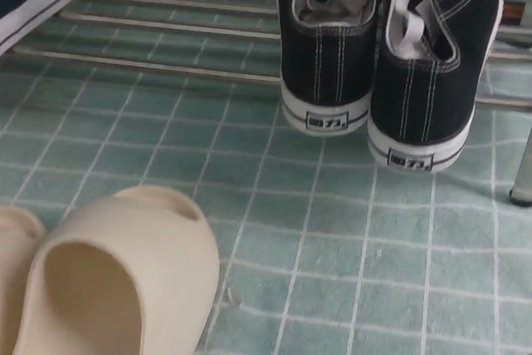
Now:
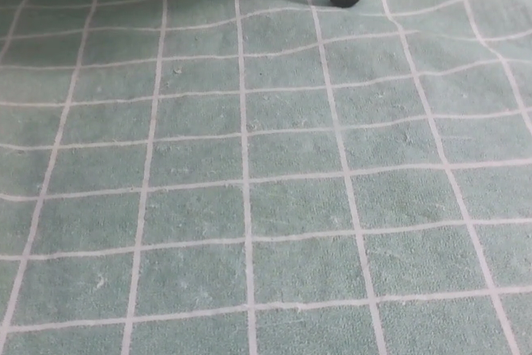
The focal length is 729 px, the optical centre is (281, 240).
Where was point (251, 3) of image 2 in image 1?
[445, 192]
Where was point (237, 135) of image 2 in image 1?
[418, 335]
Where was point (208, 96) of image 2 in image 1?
[399, 288]
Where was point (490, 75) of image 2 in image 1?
out of view
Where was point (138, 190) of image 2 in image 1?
out of view
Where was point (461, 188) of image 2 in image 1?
out of view
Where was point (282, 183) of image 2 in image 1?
out of view
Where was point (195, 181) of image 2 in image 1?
out of view
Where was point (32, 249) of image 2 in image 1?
out of view
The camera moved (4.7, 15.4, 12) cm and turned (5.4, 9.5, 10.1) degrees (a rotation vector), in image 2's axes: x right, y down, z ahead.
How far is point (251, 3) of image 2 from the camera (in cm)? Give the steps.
Match in image 1: (445, 192)
Lens distortion: small
Without the rotation = (445, 192) rotated by (-5.4, -9.5, -10.1) degrees = (317, 244)
Shift in y = 244 − 3 = 241 px
Pixels from centre = 244 − 240 = 4 px
Depth = (focal length × move down − pixels from centre × move ahead) / shift = (729 × 15.4 − 4 × 12) / 241 = (11226.6 − 48) / 241 = 11178.6 / 241 = 46.4 cm
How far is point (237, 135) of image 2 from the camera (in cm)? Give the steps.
Match in image 1: (418, 335)
Lens distortion: small
Without the rotation = (418, 335) rotated by (-5.4, -9.5, -10.1) degrees = (318, 388)
Shift in y = 388 − 135 = 253 px
Pixels from centre = 388 − 240 = 148 px
Depth = (focal length × move down − pixels from centre × move ahead) / shift = (729 × 15.4 − 148 × 12) / 253 = (11226.6 − 1776) / 253 = 9450.6 / 253 = 37.4 cm
